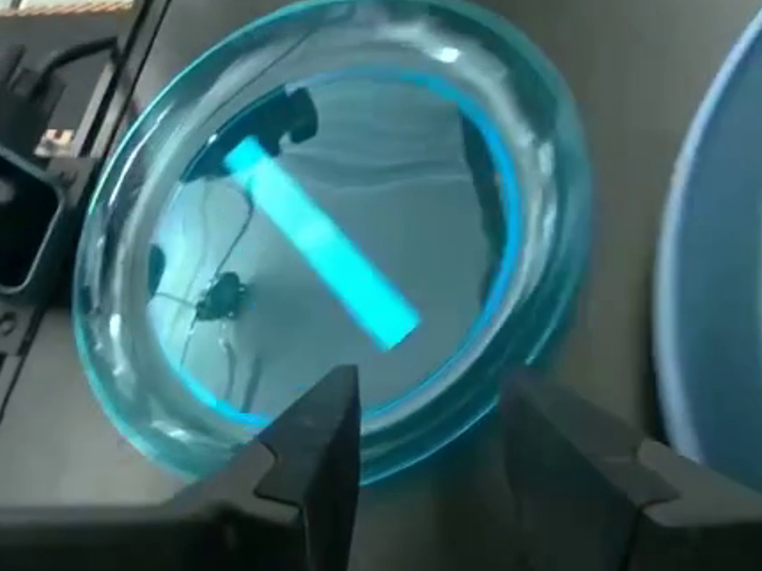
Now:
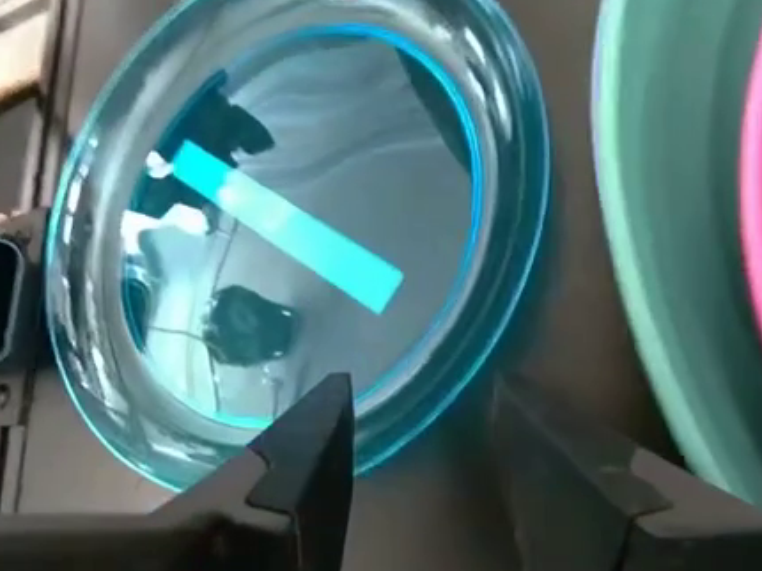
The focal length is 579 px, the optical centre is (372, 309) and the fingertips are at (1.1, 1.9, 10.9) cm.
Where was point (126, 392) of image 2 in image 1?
[137, 365]
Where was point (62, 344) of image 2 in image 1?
[84, 301]
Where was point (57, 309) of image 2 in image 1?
[87, 265]
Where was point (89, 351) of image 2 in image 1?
[108, 315]
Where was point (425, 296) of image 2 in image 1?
[434, 345]
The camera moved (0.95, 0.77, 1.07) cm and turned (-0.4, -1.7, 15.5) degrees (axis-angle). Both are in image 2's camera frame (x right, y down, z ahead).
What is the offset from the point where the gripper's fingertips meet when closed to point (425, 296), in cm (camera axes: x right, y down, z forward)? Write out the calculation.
Same point in image 1: (434, 345)
Lens distortion: small
Without the rotation = (434, 345) rotated by (0.4, 1.7, -15.5) degrees = (458, 321)
Parallax in x = 458 - 425 = 33 px
Pixels from centre = 458 - 372 = 86 px
Depth = (focal length · move right - pixels from centre · move ahead) / parallax = (579 · 0.95 - 86 · 1.07) / 33 = (550.05 - 92.02) / 33 = 458.03 / 33 = 13.9 cm
Right of the camera = (x - centre x) · depth / focal length = (425 - 372) · 13.9 / 579 = 1.3 cm
Down from the camera = (y - centre y) · depth / focal length = (296 - 309) · 13.9 / 579 = -0.3 cm
From the fingertips = (right, down, depth) - fingertips = (1.3, -0.3, 13.9) - (1.1, 1.9, 10.9) = (0.2, -2.2, 3.0) cm
Is that point where the fingertips would close? no
